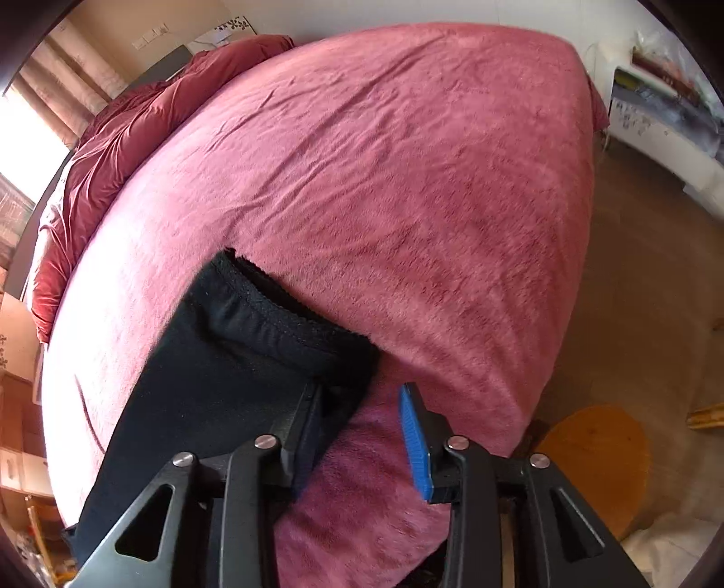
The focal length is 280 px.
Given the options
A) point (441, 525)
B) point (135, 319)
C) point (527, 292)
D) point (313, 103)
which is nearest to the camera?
point (441, 525)

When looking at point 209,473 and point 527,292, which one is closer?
point 209,473

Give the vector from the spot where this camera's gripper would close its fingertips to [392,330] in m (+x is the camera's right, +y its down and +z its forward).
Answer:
(0.017, -0.028, 0.023)

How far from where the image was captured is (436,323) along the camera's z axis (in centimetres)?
14.5

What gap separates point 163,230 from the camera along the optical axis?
11.72 inches

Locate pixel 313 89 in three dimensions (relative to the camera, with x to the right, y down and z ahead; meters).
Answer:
(-0.071, -0.351, 0.323)

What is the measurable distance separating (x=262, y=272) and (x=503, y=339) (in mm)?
153

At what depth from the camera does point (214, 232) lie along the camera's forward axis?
0.242 m

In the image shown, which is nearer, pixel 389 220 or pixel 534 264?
pixel 534 264

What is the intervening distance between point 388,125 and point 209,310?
236mm

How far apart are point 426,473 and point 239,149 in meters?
0.406

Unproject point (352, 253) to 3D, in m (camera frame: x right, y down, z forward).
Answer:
(-0.004, -0.040, 0.180)

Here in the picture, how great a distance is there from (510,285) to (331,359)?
107 millimetres

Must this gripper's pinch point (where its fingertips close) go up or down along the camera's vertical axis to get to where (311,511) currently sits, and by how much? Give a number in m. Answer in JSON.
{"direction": "down", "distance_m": 0.074}

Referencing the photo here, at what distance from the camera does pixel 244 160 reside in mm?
284

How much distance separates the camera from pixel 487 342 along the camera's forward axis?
13.3cm

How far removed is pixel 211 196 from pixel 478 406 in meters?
0.336

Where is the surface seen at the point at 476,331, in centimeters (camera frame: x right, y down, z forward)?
(6.2, 0.9, 13.6)

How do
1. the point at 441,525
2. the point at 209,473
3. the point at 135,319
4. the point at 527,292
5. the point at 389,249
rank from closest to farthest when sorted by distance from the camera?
the point at 209,473, the point at 441,525, the point at 527,292, the point at 389,249, the point at 135,319

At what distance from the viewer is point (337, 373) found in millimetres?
139

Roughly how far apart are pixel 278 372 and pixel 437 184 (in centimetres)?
16.6

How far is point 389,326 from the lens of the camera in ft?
0.503

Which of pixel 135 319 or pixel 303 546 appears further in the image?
pixel 135 319

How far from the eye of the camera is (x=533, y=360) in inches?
4.86

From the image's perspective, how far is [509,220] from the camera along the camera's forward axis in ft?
0.503

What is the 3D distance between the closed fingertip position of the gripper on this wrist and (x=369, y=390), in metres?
0.014

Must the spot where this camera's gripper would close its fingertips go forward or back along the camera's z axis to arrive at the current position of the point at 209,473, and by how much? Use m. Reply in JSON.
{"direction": "back", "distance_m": 0.067}
